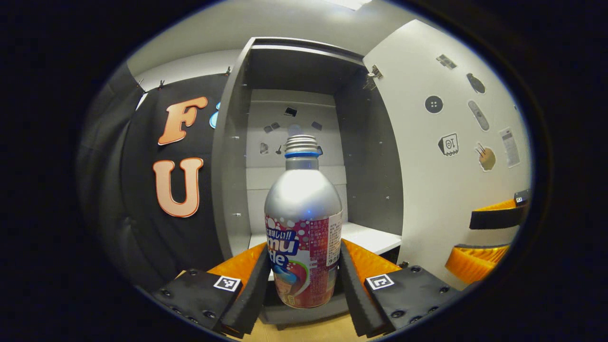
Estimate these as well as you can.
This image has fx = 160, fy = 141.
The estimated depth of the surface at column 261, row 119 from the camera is 19.7 in.
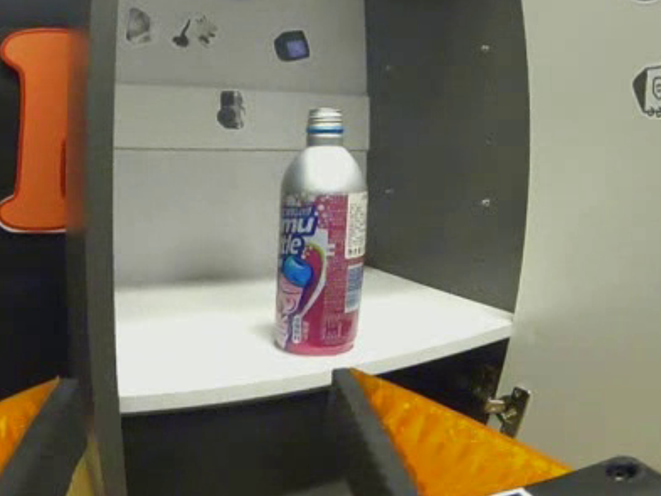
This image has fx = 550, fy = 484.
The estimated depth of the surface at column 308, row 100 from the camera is 23.7 in.
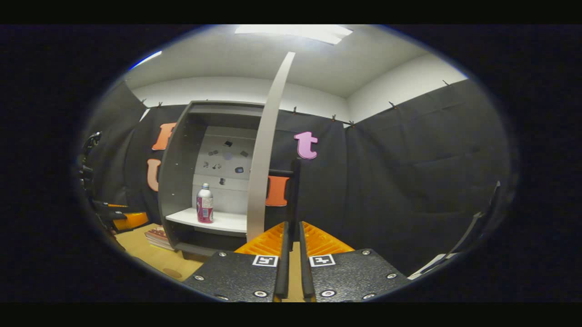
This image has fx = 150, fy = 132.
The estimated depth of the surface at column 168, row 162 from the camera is 15.1 in.
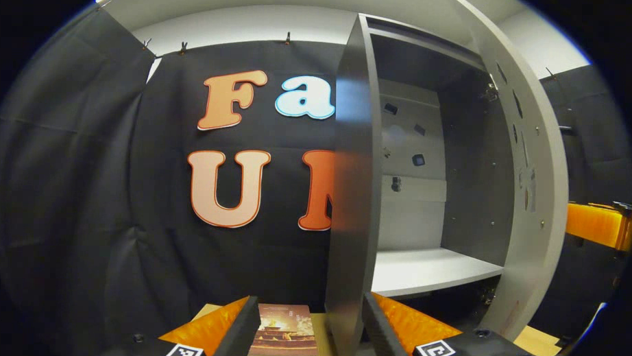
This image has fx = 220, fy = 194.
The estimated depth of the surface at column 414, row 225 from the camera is 22.9 in.
